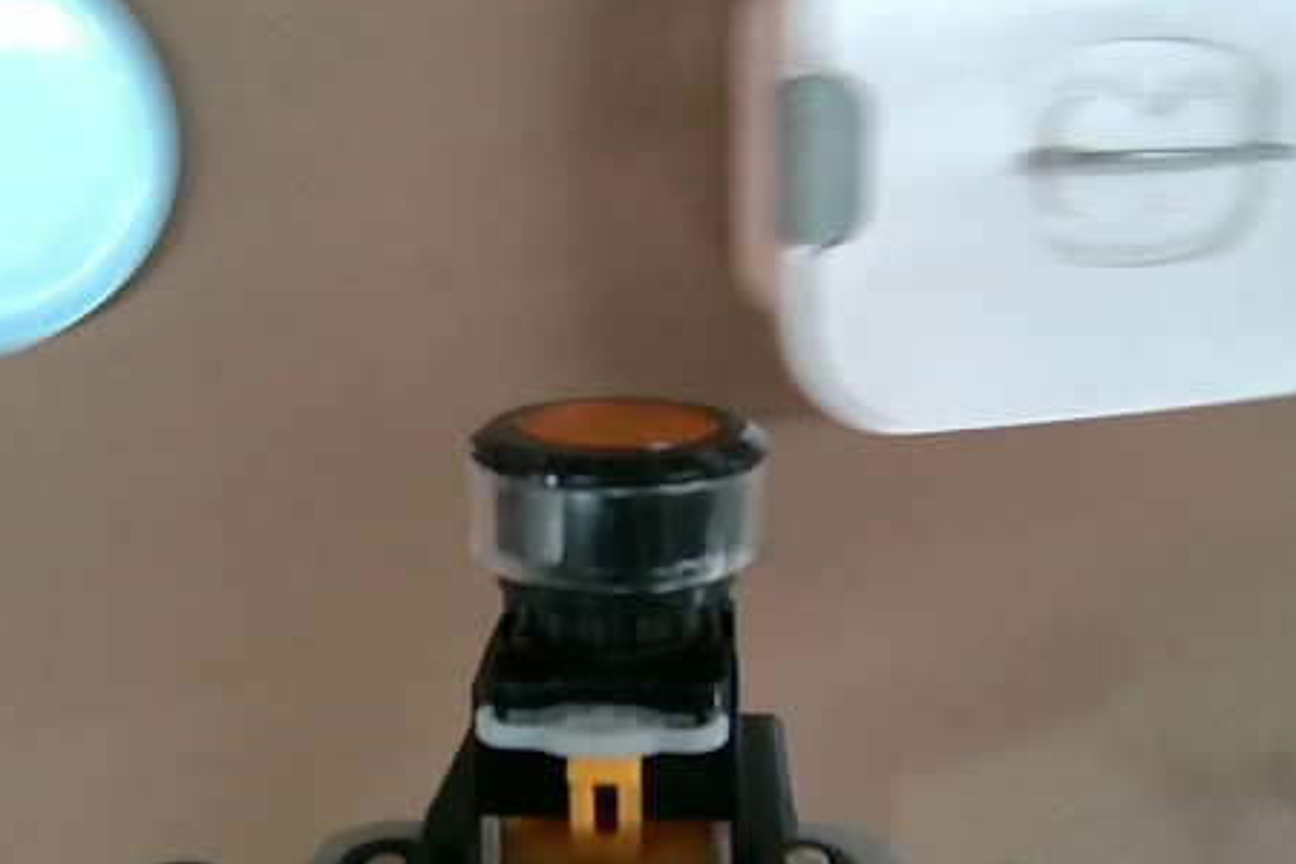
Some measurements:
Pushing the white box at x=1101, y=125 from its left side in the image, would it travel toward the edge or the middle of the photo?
the edge

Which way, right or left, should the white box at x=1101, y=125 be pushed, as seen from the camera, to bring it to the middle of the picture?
left

